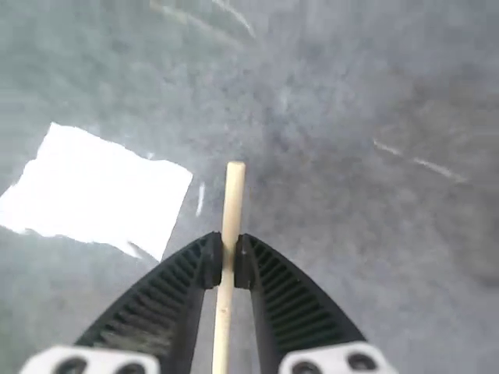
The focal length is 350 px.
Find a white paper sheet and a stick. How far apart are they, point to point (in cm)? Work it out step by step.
White paper sheet: pixel (87, 190), depth ≈ 14.1 cm
Stick: pixel (221, 319), depth ≈ 13.9 cm
Offset across the image ≈ 7.4 cm
Depth offset = 14.1 - 13.9 = 0.2 cm
Total distance = √(offset across the image² + depth offset²) = √(7.4² + 0.2²) = 7.4 cm
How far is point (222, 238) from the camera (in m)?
0.130
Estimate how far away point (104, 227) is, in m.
0.145
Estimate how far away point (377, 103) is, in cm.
13.0
